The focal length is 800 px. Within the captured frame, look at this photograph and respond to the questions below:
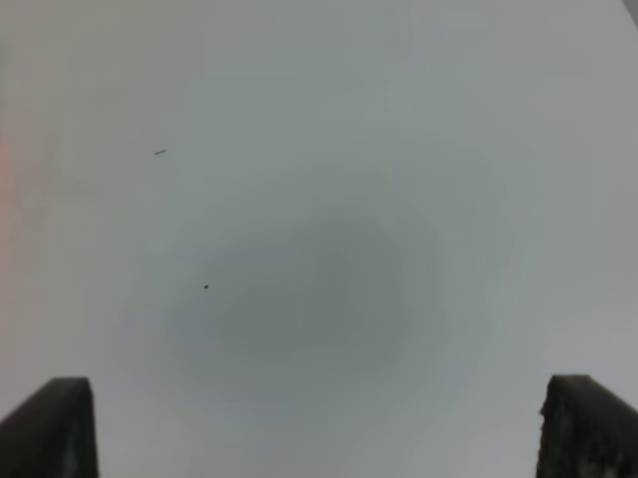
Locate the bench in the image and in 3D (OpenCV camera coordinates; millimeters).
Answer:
(369, 212), at (30, -16, 482)

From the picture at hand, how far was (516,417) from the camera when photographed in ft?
1.28

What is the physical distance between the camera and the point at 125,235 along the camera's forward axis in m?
0.49

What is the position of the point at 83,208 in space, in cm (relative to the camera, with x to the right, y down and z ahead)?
(-15.0, -1.9, 50.5)

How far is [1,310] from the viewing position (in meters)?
0.46

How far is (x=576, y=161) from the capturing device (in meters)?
0.49

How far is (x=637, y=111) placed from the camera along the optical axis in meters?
0.52

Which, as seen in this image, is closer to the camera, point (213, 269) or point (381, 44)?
point (213, 269)

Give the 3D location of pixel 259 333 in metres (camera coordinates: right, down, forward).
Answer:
(-0.032, 0.051, 0.433)

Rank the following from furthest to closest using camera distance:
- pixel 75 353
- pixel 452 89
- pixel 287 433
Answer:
pixel 452 89 → pixel 75 353 → pixel 287 433

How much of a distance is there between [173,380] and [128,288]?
70 mm

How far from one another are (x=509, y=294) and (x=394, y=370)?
0.08 m

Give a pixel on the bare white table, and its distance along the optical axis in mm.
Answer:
(394,172), 503 mm

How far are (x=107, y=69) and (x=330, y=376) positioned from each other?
315mm

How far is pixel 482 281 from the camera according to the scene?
0.44 metres

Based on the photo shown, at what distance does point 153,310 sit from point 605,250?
0.826ft

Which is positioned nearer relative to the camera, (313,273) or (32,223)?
(313,273)

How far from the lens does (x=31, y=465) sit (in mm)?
91

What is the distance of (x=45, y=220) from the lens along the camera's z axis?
0.50m
